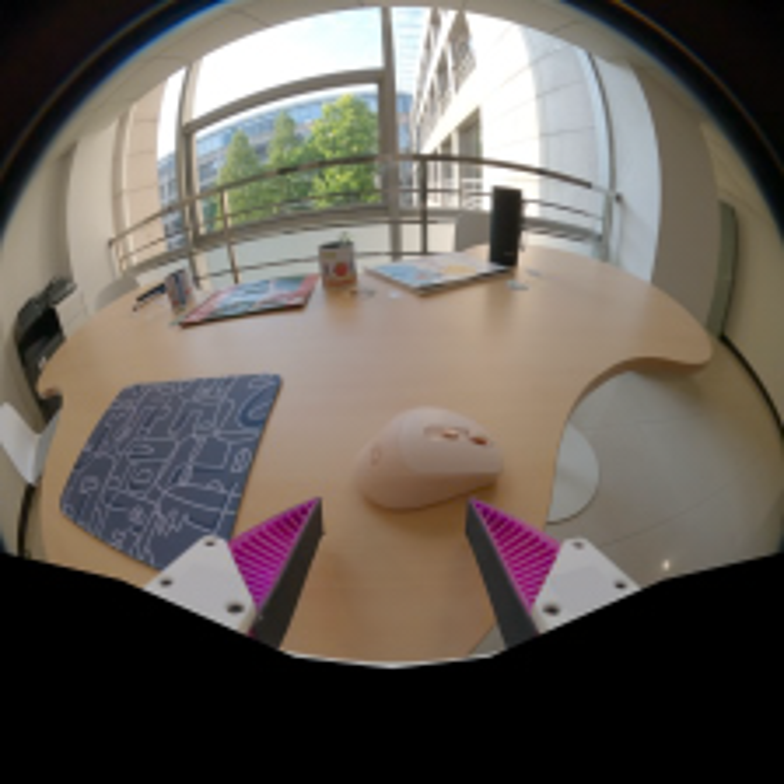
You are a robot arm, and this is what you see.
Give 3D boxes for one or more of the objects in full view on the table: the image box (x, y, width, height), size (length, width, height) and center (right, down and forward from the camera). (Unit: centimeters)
1. beige computer mouse: [354, 406, 150, 102], [10.2, 5.5, 4.8], [2.5, 5.0, 21.4] cm

